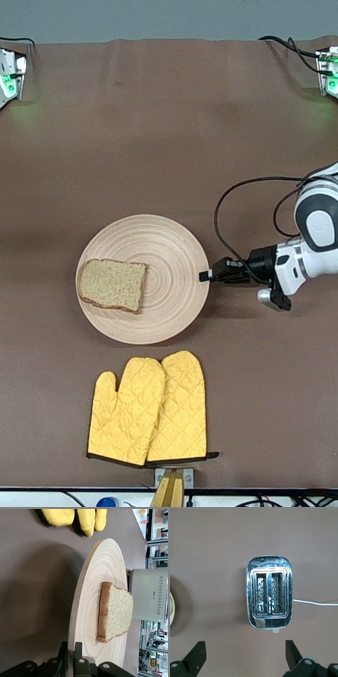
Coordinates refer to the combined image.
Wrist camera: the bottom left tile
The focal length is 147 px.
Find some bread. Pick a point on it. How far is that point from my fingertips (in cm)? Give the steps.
Where the fingertips would meet: pixel (71, 656), depth ≈ 16.4 cm
Bread: pixel (115, 612), depth ≈ 28.2 cm
Ahead = object depth - fingertip depth = 28.2 - 16.4 = 11.8 cm
Right of the fingertips ≈ 7.7 cm
Down from the fingertips ≈ -4.0 cm
Total distance = sqrt(ahead^2 + right^2 + down^2) = sqrt(11.8^2 + 7.7^2 + (-4.0)^2) = 14.6 cm
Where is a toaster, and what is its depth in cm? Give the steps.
Location: (151, 595)
Edges: (145, 620), (151, 569)
Size in pixels = sqrt((151 - 145)^2 + (620 - 569)^2) = 51 px
Physical size ≈ 23.5 cm
Distance = focal length * physical size / size in pixels = 147 * 23.5 / 51 = 67.7 cm
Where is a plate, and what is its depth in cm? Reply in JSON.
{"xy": [102, 577], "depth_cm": 25.6}
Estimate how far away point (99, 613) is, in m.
0.258
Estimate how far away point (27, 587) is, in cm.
18.9
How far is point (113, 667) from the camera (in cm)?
10.9
